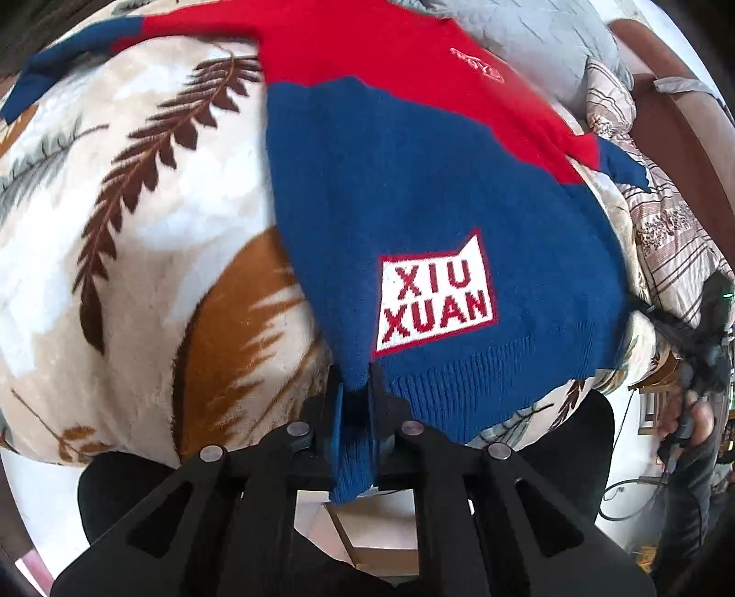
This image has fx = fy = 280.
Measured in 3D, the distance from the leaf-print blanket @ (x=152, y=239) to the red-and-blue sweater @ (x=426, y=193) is 146 millimeters.
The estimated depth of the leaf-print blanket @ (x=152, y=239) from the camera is 106 millimeters.
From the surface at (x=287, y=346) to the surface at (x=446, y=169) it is 140 millimeters.
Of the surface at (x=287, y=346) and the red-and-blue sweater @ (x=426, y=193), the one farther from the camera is the red-and-blue sweater @ (x=426, y=193).
